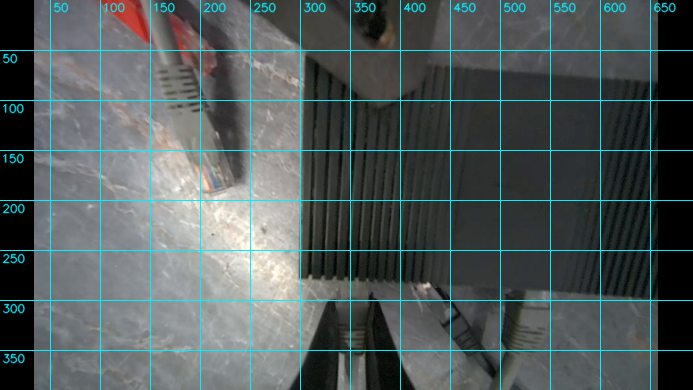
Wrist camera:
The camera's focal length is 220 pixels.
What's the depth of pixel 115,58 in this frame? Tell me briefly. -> Somewhere near 8.9cm.
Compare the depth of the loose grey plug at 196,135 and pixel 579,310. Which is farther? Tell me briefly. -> Pixel 579,310, by depth.
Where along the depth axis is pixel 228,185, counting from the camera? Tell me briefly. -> 9.1cm or so.
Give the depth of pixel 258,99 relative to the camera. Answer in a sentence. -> The depth is 9.1cm.
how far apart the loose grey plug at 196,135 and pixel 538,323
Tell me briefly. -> ~14.9cm
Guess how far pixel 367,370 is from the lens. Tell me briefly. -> 7.5cm.
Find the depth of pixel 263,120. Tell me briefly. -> About 9.2cm.
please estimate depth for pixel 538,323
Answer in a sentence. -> Its depth is about 8.7cm.
